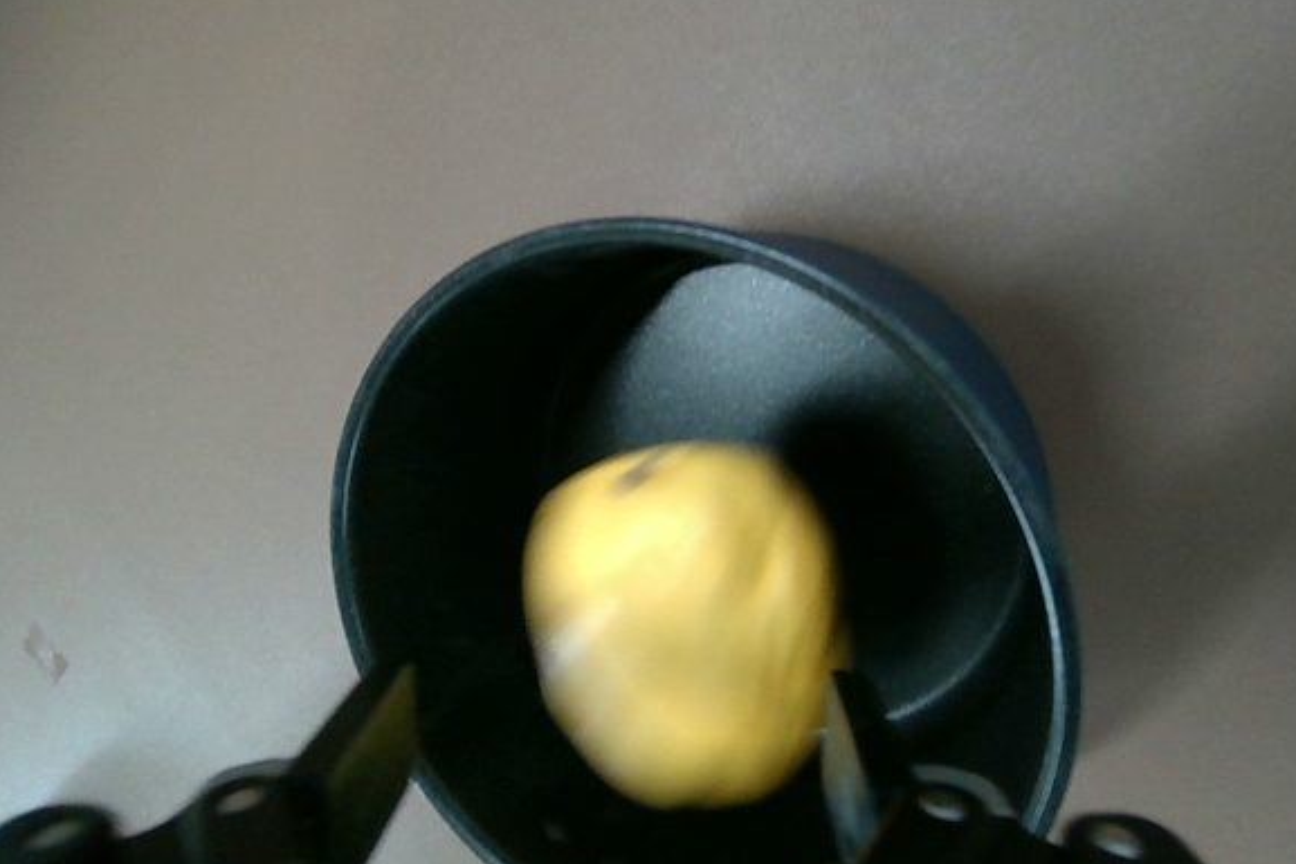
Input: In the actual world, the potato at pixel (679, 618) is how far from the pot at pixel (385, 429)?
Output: 8.9 centimetres
